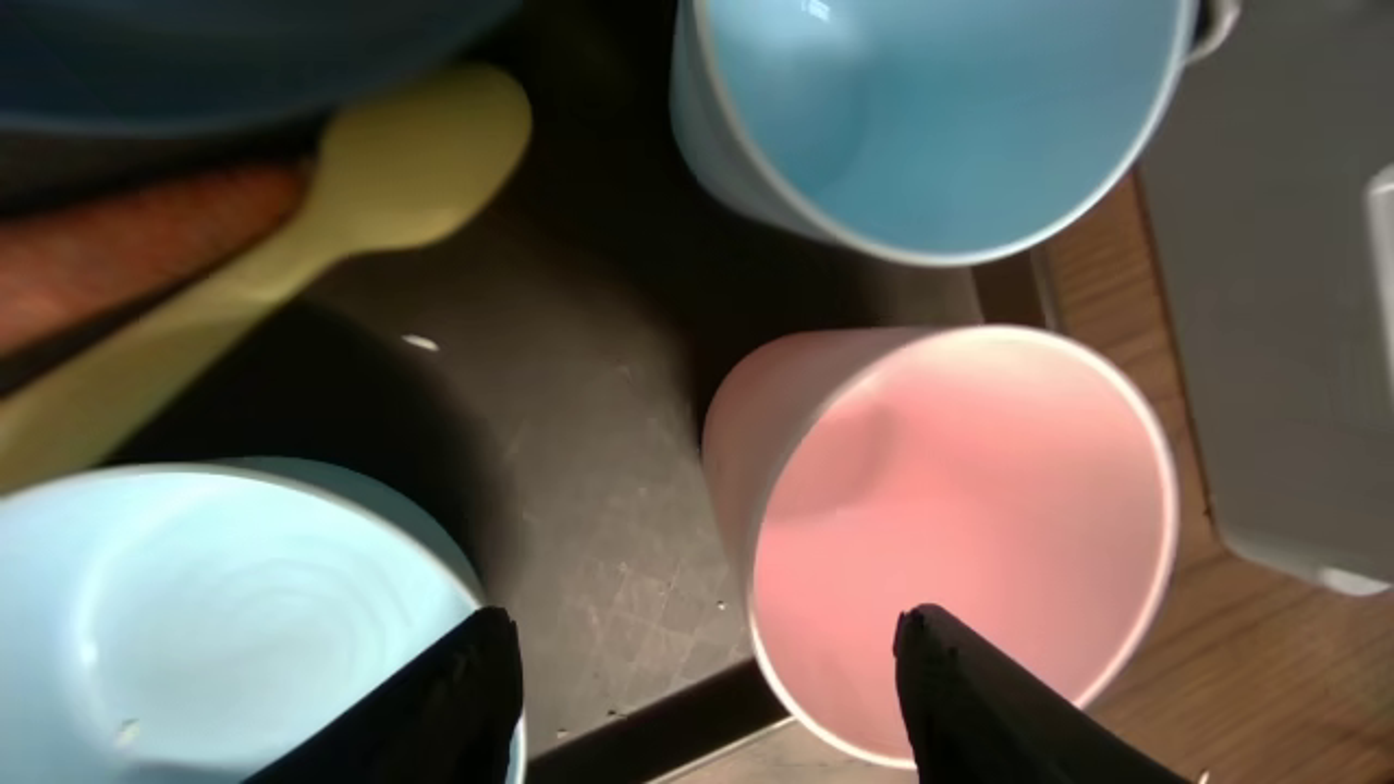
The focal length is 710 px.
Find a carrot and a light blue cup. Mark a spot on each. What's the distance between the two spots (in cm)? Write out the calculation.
Carrot: pixel (94, 253), depth ≈ 13.8 cm
Light blue cup: pixel (1024, 109), depth ≈ 12.2 cm
Offset across the image ≈ 17.7 cm
Depth offset = 13.8 − 12.2 = 1.6 cm
Straight-line distance = √(offset across the image² + depth offset²) = √(17.7² + 1.6²) = 17.8 cm
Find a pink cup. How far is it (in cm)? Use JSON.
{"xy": [942, 471], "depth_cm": 16.6}
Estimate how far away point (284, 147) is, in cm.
15.2
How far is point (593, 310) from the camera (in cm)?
17.7
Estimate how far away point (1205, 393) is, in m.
0.211
